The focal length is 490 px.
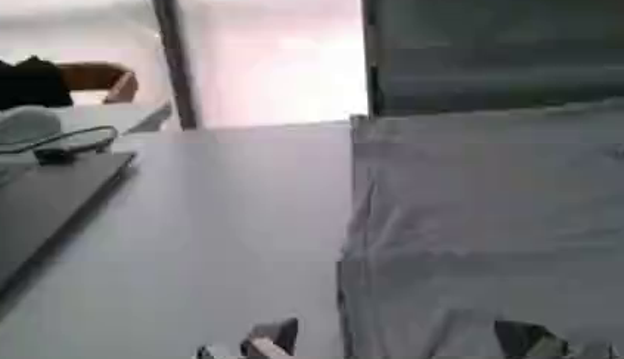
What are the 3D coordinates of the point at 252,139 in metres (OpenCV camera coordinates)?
(-0.070, -0.048, 0.615)

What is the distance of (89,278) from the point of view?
13.67 inches

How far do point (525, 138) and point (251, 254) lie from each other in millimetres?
341

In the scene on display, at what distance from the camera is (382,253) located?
1.082 feet

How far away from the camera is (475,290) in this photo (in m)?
0.277

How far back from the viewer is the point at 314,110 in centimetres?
181.0

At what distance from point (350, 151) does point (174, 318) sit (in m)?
0.294

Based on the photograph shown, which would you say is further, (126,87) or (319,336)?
(126,87)

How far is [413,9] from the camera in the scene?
144.6 centimetres

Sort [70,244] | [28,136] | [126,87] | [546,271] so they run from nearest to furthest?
1. [546,271]
2. [70,244]
3. [28,136]
4. [126,87]

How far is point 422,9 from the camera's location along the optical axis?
56.82 inches

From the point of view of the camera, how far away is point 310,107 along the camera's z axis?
1.808 m

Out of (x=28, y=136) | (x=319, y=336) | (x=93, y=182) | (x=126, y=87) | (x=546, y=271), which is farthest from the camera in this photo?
(x=126, y=87)

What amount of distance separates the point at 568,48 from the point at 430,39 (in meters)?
0.399

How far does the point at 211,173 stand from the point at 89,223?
128 mm

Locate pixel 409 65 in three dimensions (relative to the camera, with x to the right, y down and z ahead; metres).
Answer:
(0.263, -0.303, 1.299)

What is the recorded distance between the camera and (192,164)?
1.801 feet

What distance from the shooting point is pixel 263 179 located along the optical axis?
48.9cm

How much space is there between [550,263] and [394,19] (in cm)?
128.6

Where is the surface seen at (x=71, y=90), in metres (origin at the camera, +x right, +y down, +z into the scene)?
(-0.806, -0.296, 1.770)

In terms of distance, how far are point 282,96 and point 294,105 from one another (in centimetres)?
5.2

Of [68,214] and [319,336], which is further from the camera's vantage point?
[68,214]

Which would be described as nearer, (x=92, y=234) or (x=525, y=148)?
(x=92, y=234)
